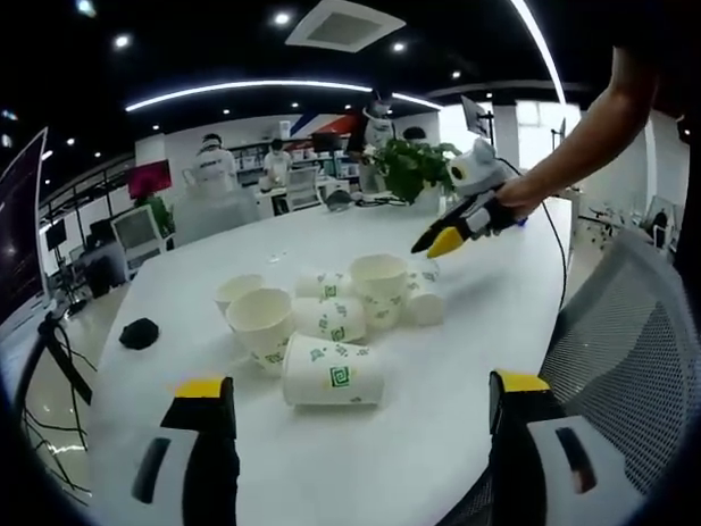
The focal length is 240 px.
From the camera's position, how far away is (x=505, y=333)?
26.1cm

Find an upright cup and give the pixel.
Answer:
[261, 323]

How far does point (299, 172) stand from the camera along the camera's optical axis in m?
2.924

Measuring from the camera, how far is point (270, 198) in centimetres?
281.5

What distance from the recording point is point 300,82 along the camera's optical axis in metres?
3.212

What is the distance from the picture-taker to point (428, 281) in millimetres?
300

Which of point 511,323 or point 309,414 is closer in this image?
point 309,414

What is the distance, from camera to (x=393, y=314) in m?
0.300

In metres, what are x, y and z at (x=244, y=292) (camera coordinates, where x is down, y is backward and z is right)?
(0.037, -0.287, -0.136)

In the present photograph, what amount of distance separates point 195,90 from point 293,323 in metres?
3.920

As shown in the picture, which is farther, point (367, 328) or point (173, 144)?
point (173, 144)

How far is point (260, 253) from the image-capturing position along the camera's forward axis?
0.682 metres

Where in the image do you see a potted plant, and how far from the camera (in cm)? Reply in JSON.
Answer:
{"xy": [417, 169], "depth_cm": 76.9}

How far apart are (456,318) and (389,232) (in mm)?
444

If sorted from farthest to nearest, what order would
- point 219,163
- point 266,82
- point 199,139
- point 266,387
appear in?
point 199,139, point 266,82, point 219,163, point 266,387

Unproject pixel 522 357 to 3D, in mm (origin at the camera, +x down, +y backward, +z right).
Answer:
(112, -216, 203)

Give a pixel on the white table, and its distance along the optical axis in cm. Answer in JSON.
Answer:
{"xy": [445, 425], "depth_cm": 17.0}

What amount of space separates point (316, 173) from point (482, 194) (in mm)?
3042

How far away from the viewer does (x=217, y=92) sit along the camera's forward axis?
297.8 centimetres

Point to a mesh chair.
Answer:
[627,345]

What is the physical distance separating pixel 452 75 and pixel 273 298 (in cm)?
494.1
